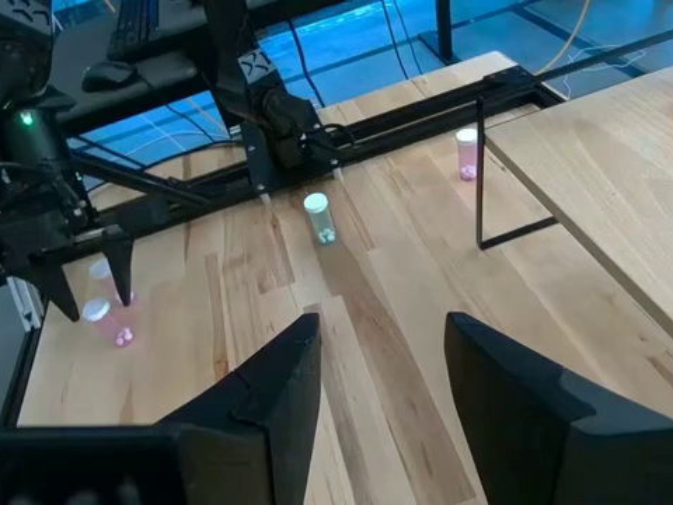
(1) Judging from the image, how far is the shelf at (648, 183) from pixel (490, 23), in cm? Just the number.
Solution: 284.9
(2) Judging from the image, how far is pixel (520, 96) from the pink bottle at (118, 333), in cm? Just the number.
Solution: 61.0
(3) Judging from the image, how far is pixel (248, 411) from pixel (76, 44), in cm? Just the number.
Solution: 131.0
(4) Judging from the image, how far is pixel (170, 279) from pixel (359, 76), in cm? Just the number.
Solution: 234.8
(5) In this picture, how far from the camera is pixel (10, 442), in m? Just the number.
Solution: 0.035
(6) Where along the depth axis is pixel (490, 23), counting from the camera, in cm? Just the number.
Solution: 271.2
